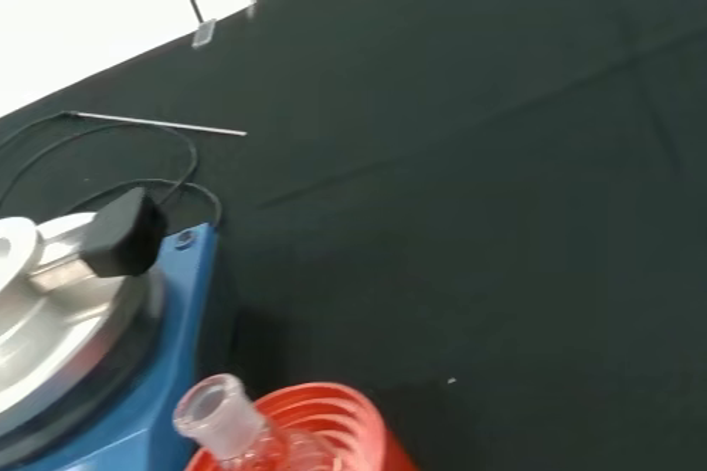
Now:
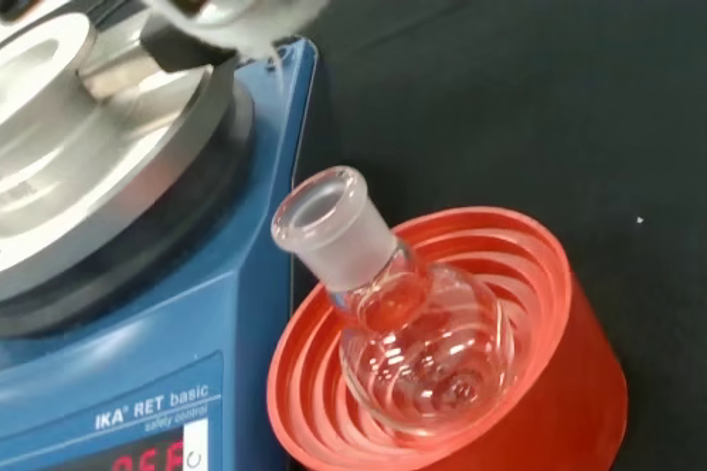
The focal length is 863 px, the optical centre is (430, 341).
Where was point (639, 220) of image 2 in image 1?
[451, 381]
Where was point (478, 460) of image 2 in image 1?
out of view
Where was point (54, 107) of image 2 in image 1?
[7, 300]
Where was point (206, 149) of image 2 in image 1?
[126, 330]
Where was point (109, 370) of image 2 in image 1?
out of view
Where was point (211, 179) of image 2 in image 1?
[130, 351]
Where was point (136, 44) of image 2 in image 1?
[73, 257]
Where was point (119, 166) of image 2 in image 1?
[58, 348]
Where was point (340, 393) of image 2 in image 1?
out of view
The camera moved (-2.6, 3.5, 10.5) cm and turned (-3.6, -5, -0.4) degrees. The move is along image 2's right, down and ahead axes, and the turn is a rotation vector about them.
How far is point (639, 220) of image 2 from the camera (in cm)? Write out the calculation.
Same point in image 1: (451, 381)
Lens distortion: small
Corrected for the turn = (451, 381) rotated by (3.6, 5, 0.4) degrees = (527, 327)
Shift in x = 527 - 639 = -112 px
Pixels from centre = 527 - 430 = 97 px
Depth = (focal length * move right - pixels from centre * move ahead) / shift = (863 * (-2.6) - 97 * 10.5) / (-112) = (-2243.8 - 1018.5) / (-112) = -3262.3 / (-112) = 29.1 cm
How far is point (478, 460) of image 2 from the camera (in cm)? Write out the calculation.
Same point in image 1: out of view, so can't triangulate
Estimated depth: about 20.9 cm
